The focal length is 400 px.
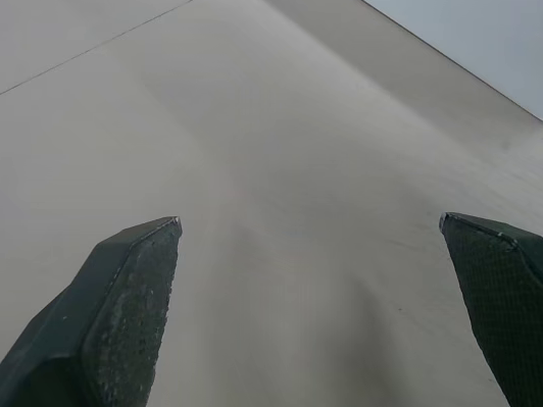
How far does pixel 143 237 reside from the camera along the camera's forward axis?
0.080 metres

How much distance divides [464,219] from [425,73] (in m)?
0.104

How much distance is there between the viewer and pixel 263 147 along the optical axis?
0.157 meters

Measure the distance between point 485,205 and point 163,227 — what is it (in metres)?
0.109

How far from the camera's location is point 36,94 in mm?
179

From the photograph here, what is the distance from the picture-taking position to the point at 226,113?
167 millimetres

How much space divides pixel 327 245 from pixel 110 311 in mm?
83

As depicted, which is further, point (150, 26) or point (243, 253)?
point (150, 26)

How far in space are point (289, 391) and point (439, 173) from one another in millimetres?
92

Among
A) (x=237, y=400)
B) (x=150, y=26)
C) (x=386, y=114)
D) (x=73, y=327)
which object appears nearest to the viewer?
(x=73, y=327)

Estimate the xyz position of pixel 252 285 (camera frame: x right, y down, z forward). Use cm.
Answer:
(-0.6, 2.6, 12.7)

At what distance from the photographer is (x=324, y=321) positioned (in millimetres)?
120

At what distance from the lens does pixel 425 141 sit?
153 mm

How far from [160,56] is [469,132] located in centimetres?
13.9

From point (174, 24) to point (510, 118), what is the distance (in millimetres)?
160

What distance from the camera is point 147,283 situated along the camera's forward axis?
0.257 ft

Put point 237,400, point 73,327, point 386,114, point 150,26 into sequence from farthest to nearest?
point 150,26 > point 386,114 > point 237,400 > point 73,327

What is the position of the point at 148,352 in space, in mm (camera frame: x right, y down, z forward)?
(-23, 28, 78)

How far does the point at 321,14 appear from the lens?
19.8 cm

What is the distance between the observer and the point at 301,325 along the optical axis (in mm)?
120

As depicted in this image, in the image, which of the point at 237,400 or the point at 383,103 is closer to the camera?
the point at 237,400

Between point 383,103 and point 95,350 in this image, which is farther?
point 383,103

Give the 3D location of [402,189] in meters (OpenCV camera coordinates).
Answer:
(0.047, -0.005, 0.142)
